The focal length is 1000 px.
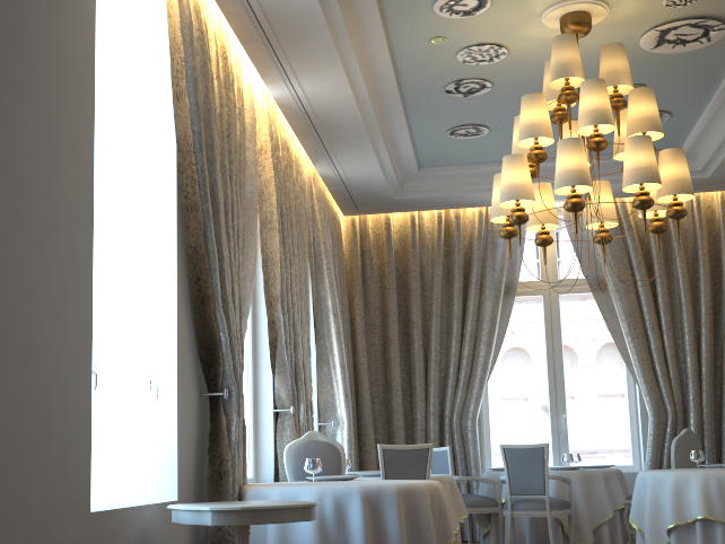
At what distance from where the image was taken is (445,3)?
7529mm

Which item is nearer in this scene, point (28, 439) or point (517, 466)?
point (28, 439)

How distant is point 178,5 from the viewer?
6470mm

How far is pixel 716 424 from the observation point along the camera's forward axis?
11982mm

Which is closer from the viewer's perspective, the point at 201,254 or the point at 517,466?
the point at 201,254

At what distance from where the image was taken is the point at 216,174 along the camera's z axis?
6.63 metres

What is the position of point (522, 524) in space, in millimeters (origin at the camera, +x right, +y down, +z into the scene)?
(1656, 2624, 10455)

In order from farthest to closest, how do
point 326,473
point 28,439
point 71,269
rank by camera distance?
1. point 326,473
2. point 71,269
3. point 28,439

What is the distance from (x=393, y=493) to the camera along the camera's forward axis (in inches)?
247

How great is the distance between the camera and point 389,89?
909 centimetres

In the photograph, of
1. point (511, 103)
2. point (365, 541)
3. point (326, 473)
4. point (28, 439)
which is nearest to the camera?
point (28, 439)

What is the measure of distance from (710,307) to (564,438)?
2.31 m

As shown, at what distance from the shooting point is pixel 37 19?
4406 mm

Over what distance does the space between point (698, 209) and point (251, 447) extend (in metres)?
6.53

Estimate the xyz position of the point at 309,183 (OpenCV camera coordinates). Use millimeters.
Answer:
(-569, -954, 10810)

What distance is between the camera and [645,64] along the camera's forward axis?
8928mm

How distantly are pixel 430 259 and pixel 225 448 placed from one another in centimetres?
669

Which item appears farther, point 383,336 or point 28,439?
point 383,336

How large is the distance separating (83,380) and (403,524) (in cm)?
248

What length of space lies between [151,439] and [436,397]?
646cm

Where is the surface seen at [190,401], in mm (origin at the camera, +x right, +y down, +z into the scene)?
(-1108, 832, 6371)

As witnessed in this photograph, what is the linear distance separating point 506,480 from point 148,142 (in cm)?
520

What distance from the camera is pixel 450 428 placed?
39.6 ft
